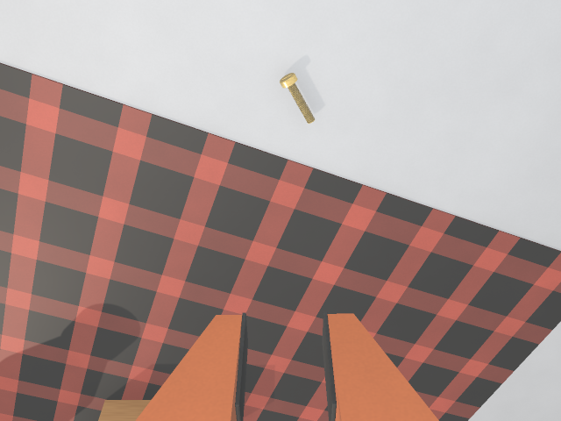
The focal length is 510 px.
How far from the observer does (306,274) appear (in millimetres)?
285

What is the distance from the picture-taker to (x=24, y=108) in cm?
23.1

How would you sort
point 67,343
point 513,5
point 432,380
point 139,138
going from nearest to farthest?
point 513,5, point 139,138, point 67,343, point 432,380

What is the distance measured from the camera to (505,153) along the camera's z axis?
246 mm

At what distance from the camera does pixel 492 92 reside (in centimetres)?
22.9

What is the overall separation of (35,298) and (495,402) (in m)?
0.304

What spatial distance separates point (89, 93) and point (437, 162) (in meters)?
0.165

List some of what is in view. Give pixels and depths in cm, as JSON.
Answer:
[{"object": "bolt", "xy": [297, 96], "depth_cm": 22.4}]

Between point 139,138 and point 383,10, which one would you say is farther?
point 139,138

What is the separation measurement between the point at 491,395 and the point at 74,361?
0.274 metres

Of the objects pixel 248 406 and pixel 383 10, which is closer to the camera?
pixel 383 10

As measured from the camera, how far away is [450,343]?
0.316 m

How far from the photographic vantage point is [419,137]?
241mm

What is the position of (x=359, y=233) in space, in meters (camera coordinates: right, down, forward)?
(0.042, 0.012, 0.270)

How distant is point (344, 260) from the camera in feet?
0.916

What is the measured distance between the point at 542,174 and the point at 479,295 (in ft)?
0.263

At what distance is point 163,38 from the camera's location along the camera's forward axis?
0.215 m

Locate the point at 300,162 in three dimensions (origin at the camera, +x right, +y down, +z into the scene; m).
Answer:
(0.010, -0.023, 0.248)
